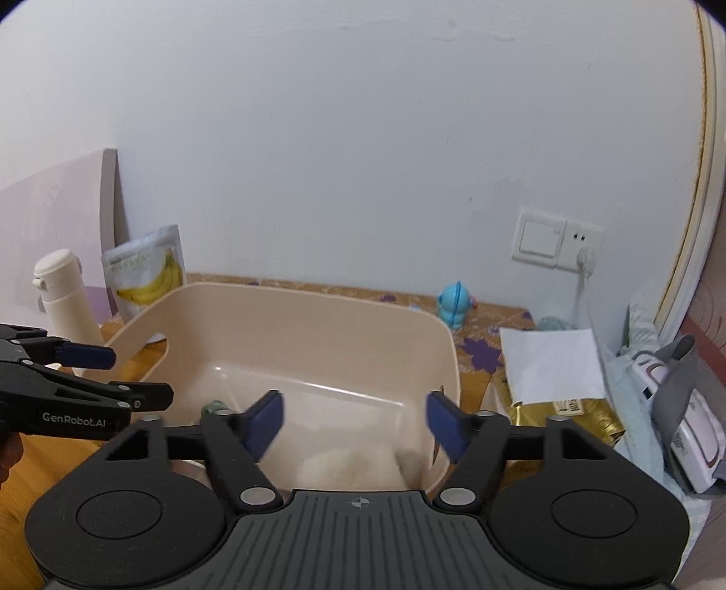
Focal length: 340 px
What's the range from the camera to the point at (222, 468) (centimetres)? I'd say 6.6 centimetres.
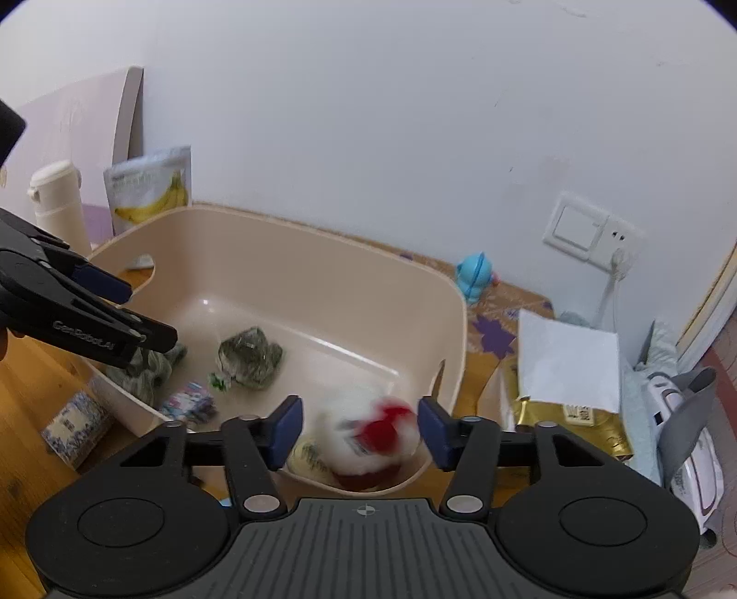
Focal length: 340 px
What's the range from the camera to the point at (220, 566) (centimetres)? I'd say 3.9 centimetres.
